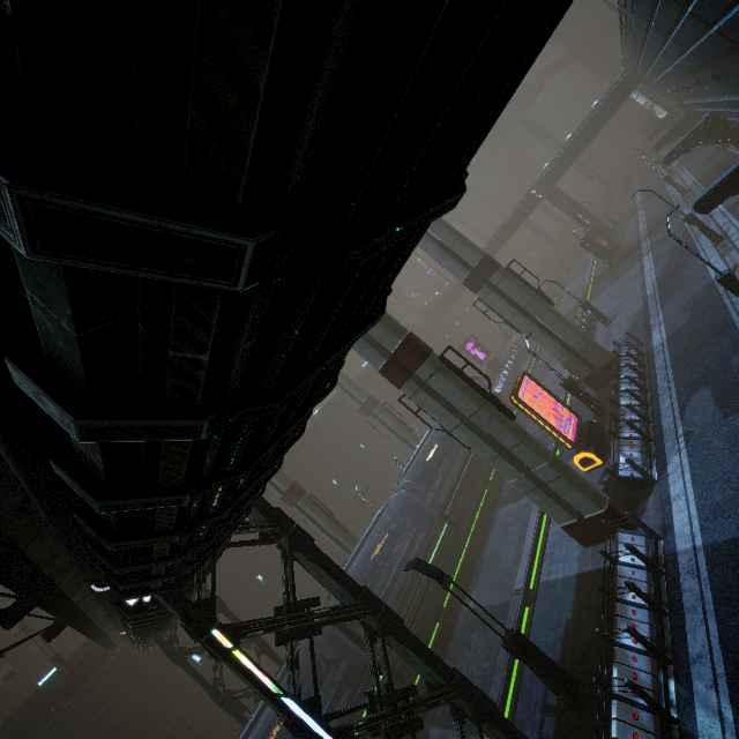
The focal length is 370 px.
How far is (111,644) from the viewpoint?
22.3 m

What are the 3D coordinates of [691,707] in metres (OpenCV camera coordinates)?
(7.02, 7.37, 8.06)

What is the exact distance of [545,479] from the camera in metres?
13.2

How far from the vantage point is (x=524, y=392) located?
36.2 metres

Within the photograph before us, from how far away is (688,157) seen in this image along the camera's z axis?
144 ft

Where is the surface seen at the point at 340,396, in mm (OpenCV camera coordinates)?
(-3835, 3534, 48125)

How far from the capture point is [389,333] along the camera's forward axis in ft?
43.6

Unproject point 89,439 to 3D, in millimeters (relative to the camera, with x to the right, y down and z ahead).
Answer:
(-1578, 394, 2082)

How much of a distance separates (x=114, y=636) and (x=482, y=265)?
29823mm

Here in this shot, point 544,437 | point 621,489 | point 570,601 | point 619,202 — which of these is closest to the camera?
point 570,601

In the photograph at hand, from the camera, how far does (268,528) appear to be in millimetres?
9195

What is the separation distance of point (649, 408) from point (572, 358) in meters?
5.39

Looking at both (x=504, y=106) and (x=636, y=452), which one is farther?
(x=636, y=452)

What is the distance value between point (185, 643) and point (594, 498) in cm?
3053

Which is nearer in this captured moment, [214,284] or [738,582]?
[214,284]

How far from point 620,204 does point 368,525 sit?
66.2 m

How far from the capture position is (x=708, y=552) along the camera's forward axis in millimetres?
10062

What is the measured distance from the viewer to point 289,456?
131 feet

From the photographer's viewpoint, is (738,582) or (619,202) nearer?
(738,582)

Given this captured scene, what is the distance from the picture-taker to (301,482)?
1518 inches

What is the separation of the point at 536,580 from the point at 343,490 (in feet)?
86.1

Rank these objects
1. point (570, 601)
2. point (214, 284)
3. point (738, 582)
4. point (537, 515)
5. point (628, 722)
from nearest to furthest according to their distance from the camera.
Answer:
point (214, 284) < point (628, 722) < point (738, 582) < point (570, 601) < point (537, 515)

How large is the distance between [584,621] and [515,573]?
665 centimetres
